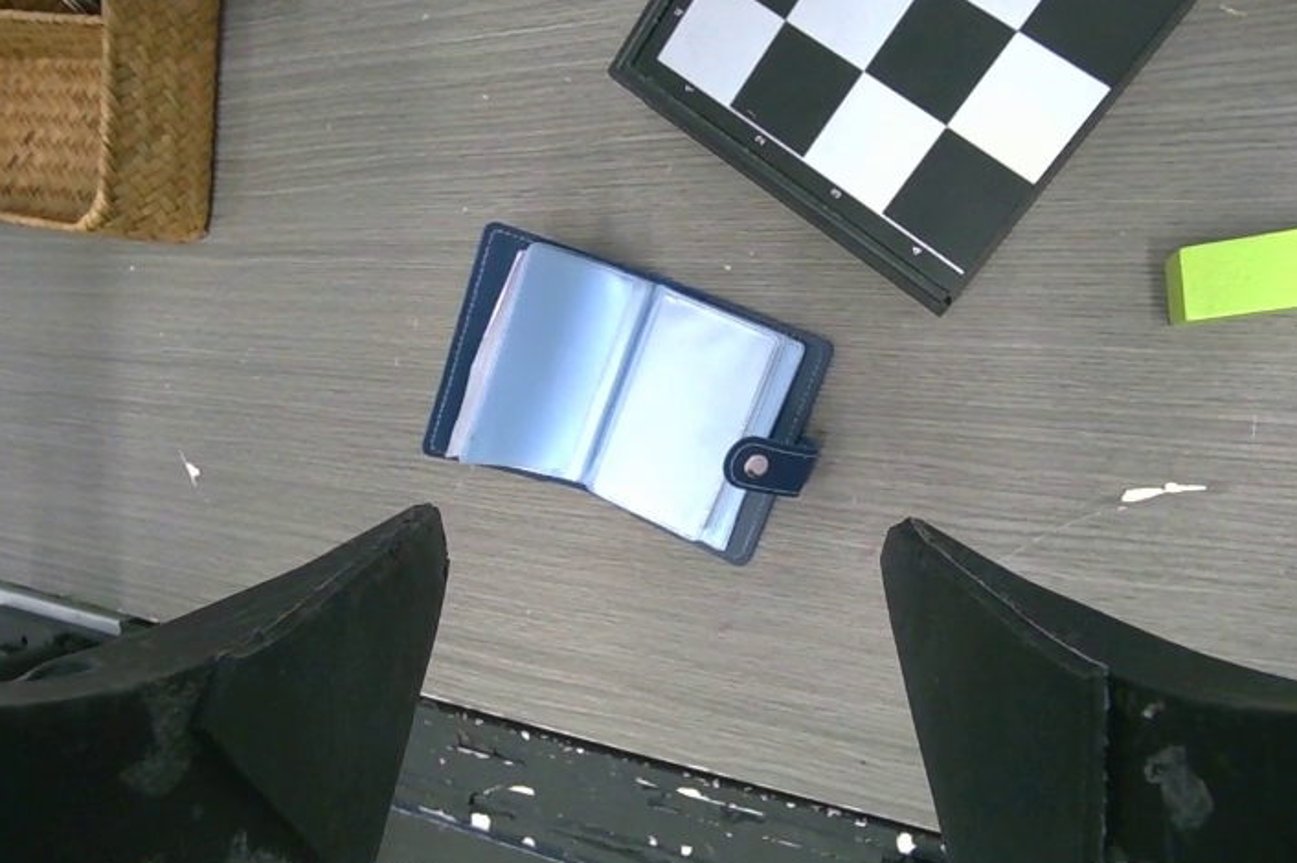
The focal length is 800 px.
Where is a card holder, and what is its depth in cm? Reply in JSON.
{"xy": [699, 375], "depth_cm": 33.7}
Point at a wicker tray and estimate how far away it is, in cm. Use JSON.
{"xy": [54, 103], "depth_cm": 48.1}
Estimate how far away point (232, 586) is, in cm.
46.5
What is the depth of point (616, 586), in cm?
37.2
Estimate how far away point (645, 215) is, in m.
0.351
